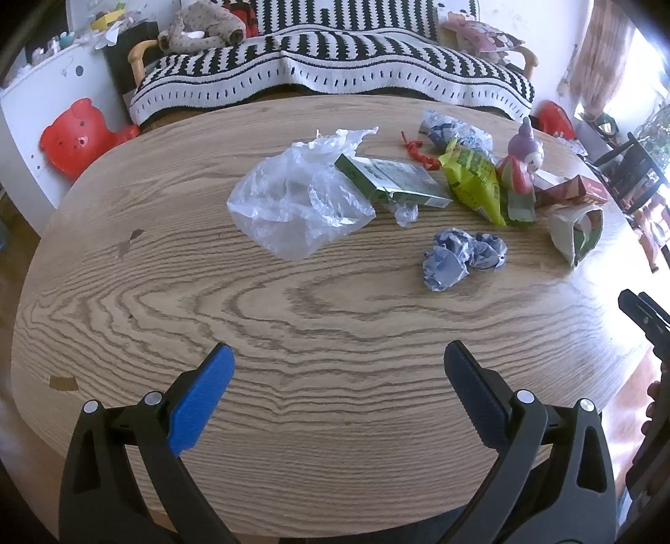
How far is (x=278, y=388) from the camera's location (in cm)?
15.2

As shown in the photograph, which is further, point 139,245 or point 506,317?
point 139,245

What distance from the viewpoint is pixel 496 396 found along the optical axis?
2.52 inches

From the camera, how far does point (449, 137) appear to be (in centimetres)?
26.3

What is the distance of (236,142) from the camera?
293 millimetres

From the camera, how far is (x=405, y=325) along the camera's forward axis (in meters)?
0.176

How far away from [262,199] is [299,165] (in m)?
0.037

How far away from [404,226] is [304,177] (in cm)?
9.6

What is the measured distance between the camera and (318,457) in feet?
0.428

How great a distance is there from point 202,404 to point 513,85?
1.257 meters

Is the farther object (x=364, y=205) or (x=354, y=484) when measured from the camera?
(x=364, y=205)

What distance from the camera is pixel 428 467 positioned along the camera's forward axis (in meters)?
0.125

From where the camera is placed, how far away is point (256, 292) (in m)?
0.187

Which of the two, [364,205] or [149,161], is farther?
[149,161]

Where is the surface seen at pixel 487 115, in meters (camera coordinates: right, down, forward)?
(0.313, -0.326, 0.392)

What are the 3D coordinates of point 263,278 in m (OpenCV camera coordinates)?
(-0.056, 0.005, 0.192)

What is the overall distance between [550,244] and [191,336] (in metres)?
0.372

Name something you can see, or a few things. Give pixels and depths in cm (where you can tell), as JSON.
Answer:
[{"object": "clear plastic bag", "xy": [293, 201]}, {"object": "yellow-green snack wrapper", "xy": [475, 180], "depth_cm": 20.3}, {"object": "red plastic stool", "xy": [80, 138]}, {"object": "oval wooden table", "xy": [293, 301], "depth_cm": 18.4}, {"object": "green carton", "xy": [394, 180], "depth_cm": 20.1}]
